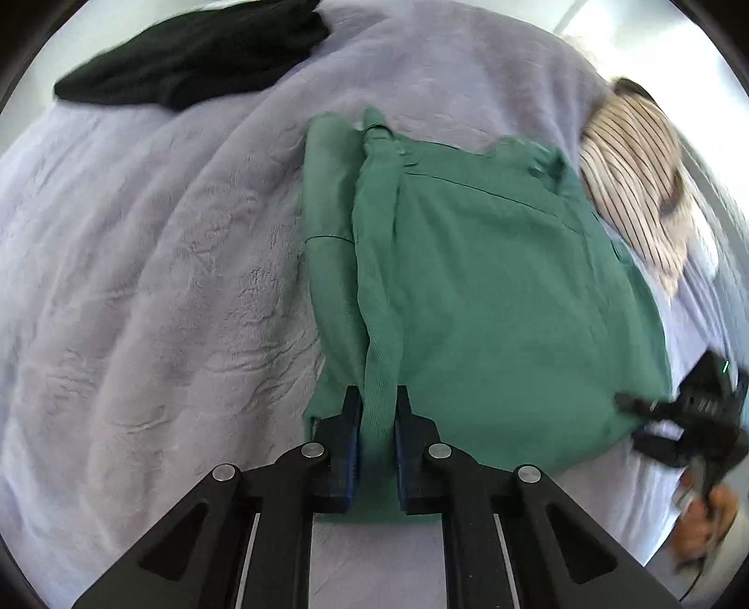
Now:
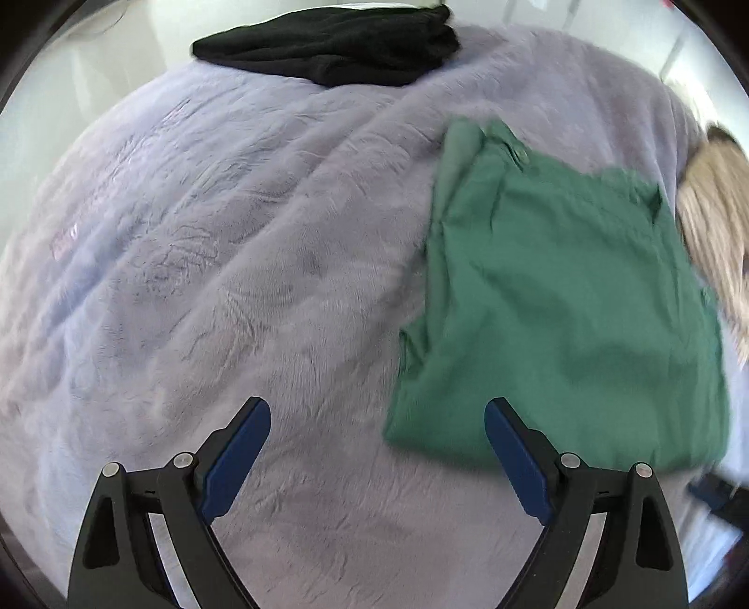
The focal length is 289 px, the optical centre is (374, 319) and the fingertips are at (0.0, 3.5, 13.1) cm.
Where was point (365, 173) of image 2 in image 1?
[206, 240]
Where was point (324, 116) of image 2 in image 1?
[170, 156]
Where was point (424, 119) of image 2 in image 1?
[274, 139]
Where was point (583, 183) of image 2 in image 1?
[474, 166]
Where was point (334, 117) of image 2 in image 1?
[180, 156]
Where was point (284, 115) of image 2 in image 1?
[127, 167]
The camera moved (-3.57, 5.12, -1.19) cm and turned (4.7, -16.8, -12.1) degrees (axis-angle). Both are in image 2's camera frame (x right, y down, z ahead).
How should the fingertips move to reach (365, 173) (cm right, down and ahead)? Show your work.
Same point in image 1: (206, 240)
Lens distortion: noticeable, but triangulation still works here
Corrected for the turn = (206, 240) rotated by (-4.7, 16.8, 12.1) degrees = (322, 251)
Shift in y = 251 − 173 = 78 px
Pixels from centre = 251 − 319 = -68 px
Depth = (focal length × move down − pixels from centre × move ahead) ÷ shift = (289 × 5.12 − (-68) × (-1.19)) ÷ 78 = (1479.68 − 80.92) ÷ 78 = 1398.76 ÷ 78 = 17.9 cm
Right of the camera ≈ -0.6 cm
Down from the camera ≈ -10.0 cm
From the fingertips = (right, down, depth) − fingertips = (-0.6, -10.0, 17.9) − (0.0, 3.5, 13.1) = (-0.6, -13.5, 4.8) cm
Between the fingers? no
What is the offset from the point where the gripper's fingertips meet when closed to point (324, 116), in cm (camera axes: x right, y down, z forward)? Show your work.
Same point in image 1: (170, 156)
Lens distortion: too large to triangulate
Depth ≈ 22.7 cm
Right of the camera ≈ -4.9 cm
Down from the camera ≈ -19.8 cm
From the fingertips = (right, down, depth) − fingertips = (-4.9, -19.8, 22.7) − (0.0, 3.5, 13.1) = (-4.9, -23.3, 9.6) cm
Between the fingers? no
